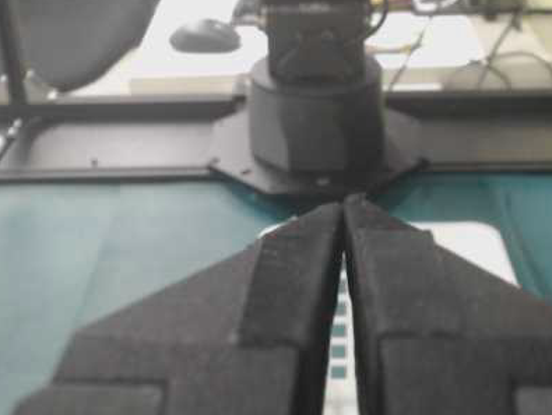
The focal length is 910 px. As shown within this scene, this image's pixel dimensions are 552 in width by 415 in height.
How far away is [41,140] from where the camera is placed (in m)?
0.886

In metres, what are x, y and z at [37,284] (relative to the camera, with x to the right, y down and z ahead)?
(-0.175, 0.056, 0.674)

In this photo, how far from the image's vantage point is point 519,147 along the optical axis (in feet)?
2.837

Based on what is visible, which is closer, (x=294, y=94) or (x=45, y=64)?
(x=294, y=94)

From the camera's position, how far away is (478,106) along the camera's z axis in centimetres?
93.6

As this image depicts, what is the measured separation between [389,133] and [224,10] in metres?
0.558

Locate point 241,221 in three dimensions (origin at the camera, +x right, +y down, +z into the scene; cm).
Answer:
(-2.9, 1.1, 74.7)

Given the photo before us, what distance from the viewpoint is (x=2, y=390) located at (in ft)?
1.879

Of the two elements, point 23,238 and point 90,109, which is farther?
point 90,109

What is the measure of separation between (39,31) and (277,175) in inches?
48.91

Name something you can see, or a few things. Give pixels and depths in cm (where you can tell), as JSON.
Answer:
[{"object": "basket", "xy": [475, 243], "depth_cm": 70.6}, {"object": "table", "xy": [315, 203]}]

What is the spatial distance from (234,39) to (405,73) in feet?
0.765

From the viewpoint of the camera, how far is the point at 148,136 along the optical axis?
889 mm

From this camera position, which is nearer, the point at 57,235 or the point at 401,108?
the point at 57,235

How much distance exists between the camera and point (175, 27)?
1.279 m

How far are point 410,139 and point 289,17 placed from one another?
190mm

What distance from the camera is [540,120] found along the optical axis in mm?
916

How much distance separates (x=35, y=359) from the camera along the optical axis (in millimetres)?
598
